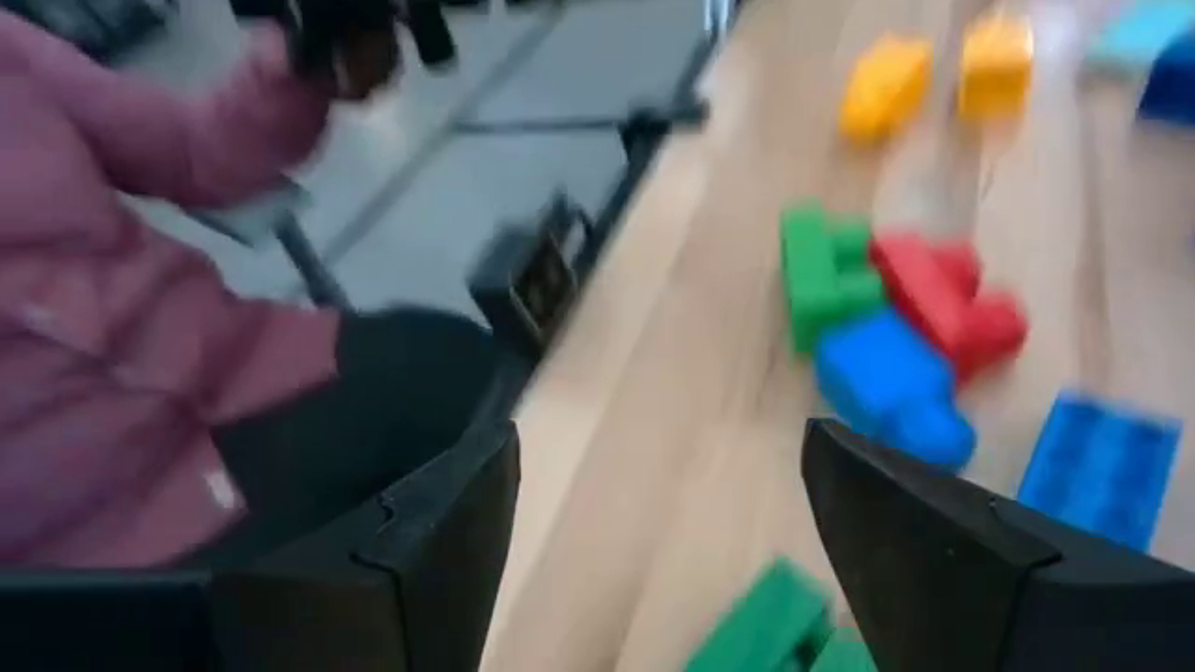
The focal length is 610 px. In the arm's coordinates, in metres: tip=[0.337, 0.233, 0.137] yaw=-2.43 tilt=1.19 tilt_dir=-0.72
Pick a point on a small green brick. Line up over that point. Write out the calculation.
Small green brick: at (773, 626)
Going straight down, the gripper lands at: (745, 631)
Gap right in the image ≈ 0.008 m
Gap up in the image ≈ 0.001 m
Image right, in the arm's axes = (cos(yaw), sin(yaw)) = (cos(-2.43), sin(-2.43)) = (-0.757, -0.653)
Image up, in the arm's axes = (-sin(yaw), cos(yaw)) = (0.653, -0.757)
Move = gap right * image right + gap up * image up = 0.008 * (-0.757, -0.653) + 0.001 * (0.653, -0.757) = (-0.005, -0.006) m
New position = tip + move = (0.337, 0.233) + (-0.005, -0.006) = (0.332, 0.227) m
Distance to move = sqrt((-0.005)^2 + (-0.006)^2) = 0.008 m
Lined up to begin with (within 0.02 m)? 0.008 < 0.02, so yes
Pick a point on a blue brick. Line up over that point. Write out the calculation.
Blue brick: at (885, 379)
Going straight down, the gripper lands at: (745, 631)
Gap right in the image ≈ 0.062 m
Gap up in the image ≈ 0.078 m
Image right, in the arm's axes = (cos(yaw), sin(yaw)) = (cos(-2.43), sin(-2.43)) = (-0.757, -0.653)
Image up, in the arm's axes = (-sin(yaw), cos(yaw)) = (0.653, -0.757)
Move = gap right * image right + gap up * image up = 0.062 * (-0.757, -0.653) + 0.078 * (0.653, -0.757) = (0.004, -0.100) m
New position = tip + move = (0.337, 0.233) + (0.004, -0.100) = (0.341, 0.133) m
Distance to move = sqrt(0.004^2 + (-0.100)^2) = 0.100 m
Lined up to begin with (within 0.02 m)? 0.100 >= 0.02, so no
